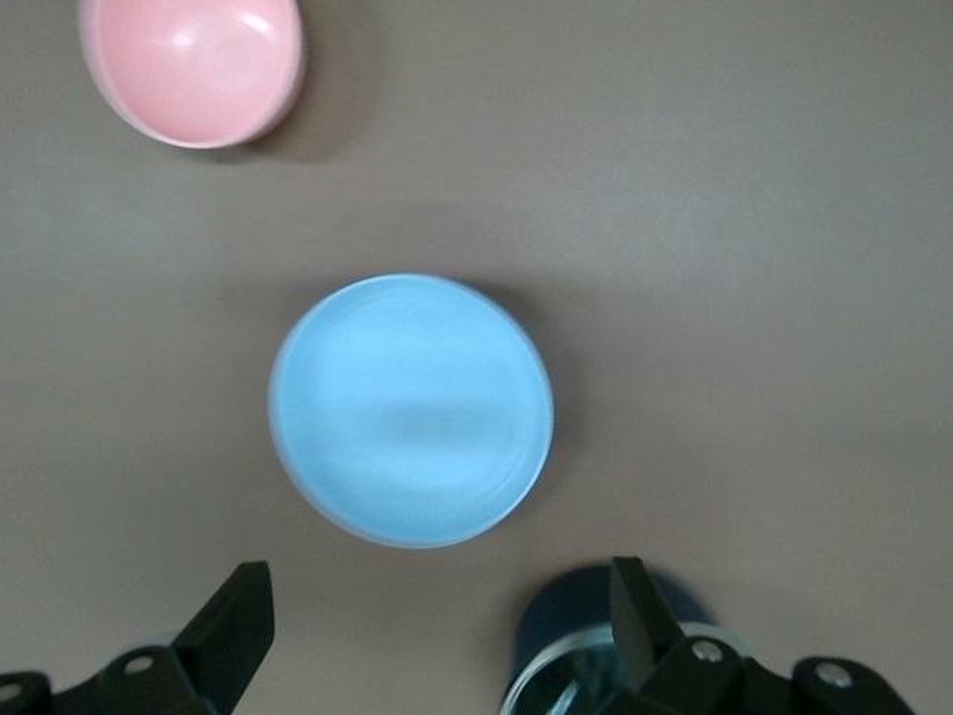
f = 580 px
On a centred gripper, which side is a bumper pad against the pink plate @ (200, 73) least needed, left or right? Answer in JSON. -> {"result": "right"}
Someone sharing the camera's viewpoint is told to glance toward the pink plate @ (200, 73). With 12 o'clock straight ahead, should they glance nearer 9 o'clock or 3 o'clock? Answer in JSON. -> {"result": "9 o'clock"}
